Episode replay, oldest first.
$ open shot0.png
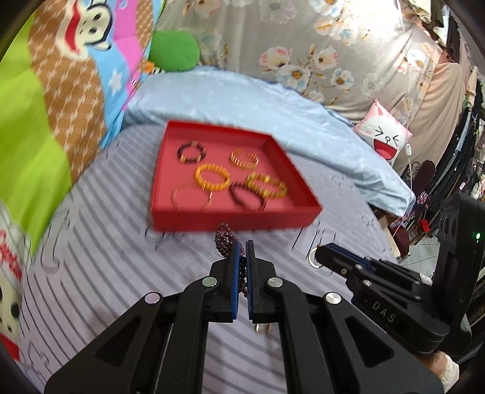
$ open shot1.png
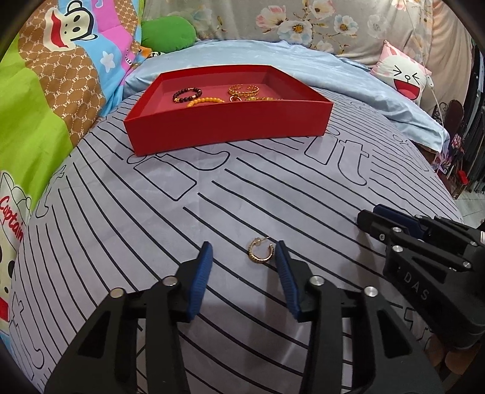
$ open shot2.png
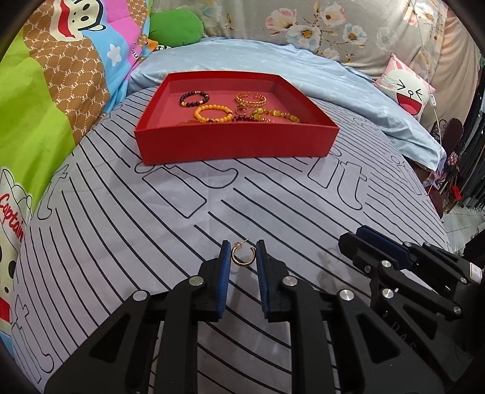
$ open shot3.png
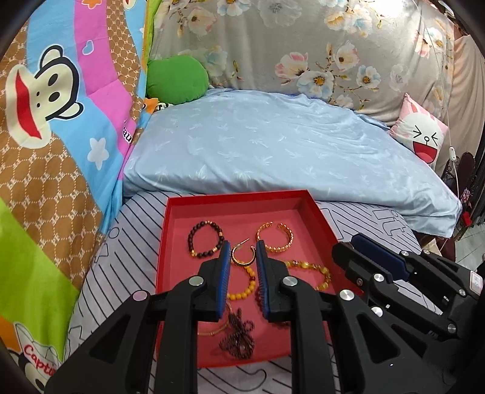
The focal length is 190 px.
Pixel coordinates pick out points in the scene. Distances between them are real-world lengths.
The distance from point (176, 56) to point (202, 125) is 0.57 meters.
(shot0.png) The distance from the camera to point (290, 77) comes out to 1.01 meters.
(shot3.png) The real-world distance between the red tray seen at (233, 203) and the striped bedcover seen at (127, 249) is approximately 0.20 meters.
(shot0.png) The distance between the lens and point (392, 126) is 0.88 meters.
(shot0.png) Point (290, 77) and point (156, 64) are 0.82 meters apart.
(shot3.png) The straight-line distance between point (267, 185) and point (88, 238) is 0.34 meters.
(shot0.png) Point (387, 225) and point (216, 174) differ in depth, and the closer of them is point (216, 174).
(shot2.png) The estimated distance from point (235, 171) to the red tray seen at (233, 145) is 0.03 meters.
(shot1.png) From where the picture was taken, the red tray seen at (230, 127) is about 0.19 meters away.
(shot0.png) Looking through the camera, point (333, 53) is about 0.81 meters away.
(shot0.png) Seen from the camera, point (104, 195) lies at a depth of 0.22 meters.
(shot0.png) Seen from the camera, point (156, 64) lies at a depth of 0.67 meters.
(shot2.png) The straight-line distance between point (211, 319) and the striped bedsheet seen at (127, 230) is 0.12 meters.
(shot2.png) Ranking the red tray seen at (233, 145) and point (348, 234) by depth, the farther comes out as the red tray seen at (233, 145).
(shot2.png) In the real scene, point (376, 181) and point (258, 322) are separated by 0.25 meters, point to point.
